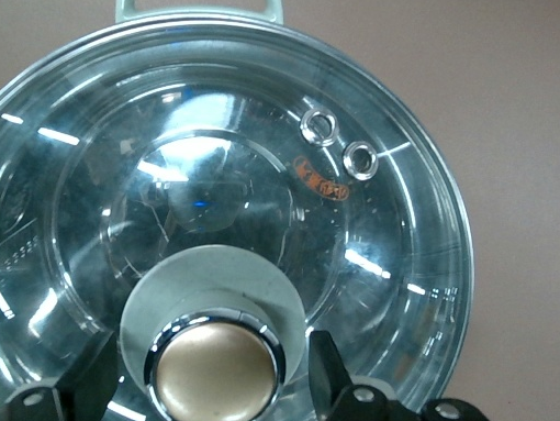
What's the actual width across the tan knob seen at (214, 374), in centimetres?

3.8

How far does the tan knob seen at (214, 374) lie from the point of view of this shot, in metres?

0.137

